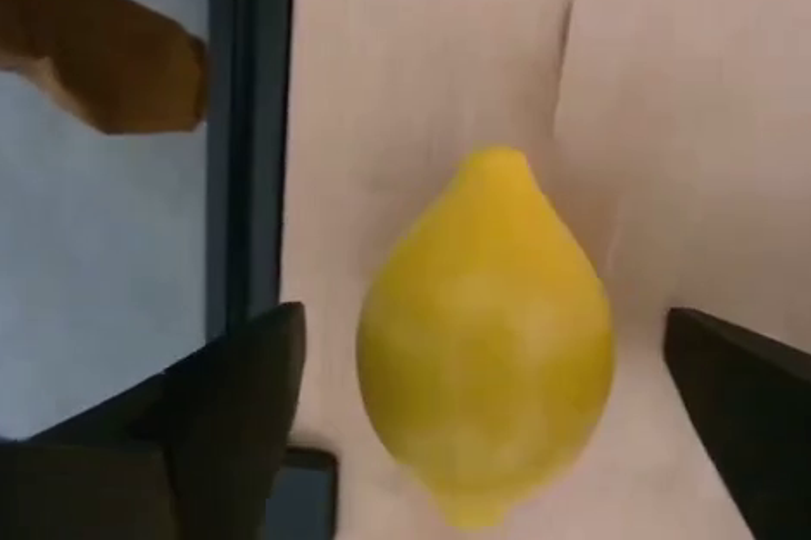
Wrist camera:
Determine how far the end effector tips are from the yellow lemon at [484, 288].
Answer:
roughly 27 millimeters
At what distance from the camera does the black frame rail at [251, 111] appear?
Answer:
roughly 118 millimeters
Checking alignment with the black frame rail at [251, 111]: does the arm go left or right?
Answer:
left
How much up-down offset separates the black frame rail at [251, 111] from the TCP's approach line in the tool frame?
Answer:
up 39 millimeters
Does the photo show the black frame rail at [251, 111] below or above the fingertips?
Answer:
above
